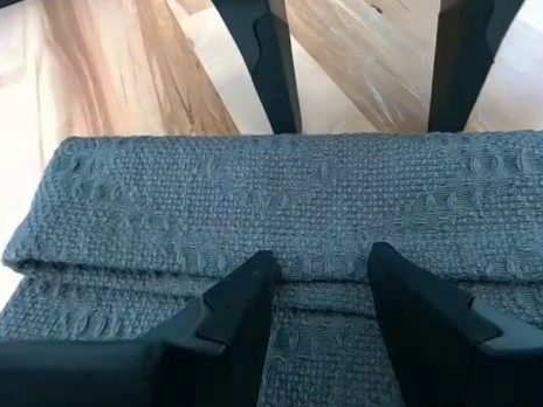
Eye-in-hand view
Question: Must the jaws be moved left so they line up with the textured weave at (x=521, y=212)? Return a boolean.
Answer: False

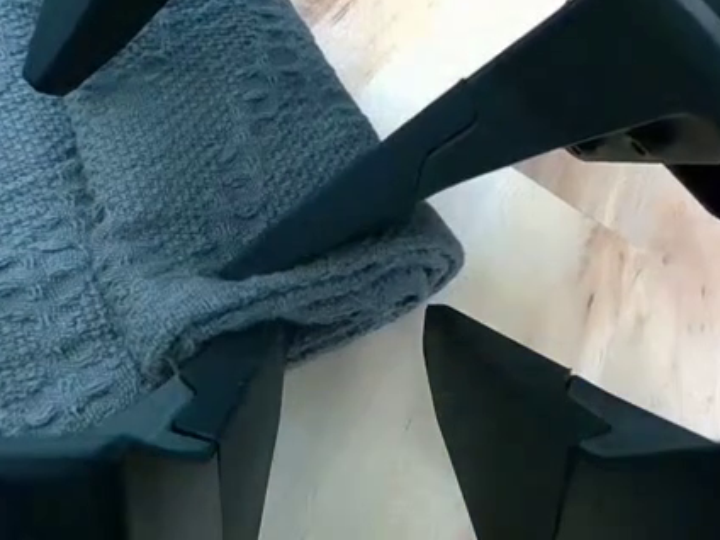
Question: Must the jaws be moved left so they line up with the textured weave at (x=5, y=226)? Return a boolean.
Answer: True

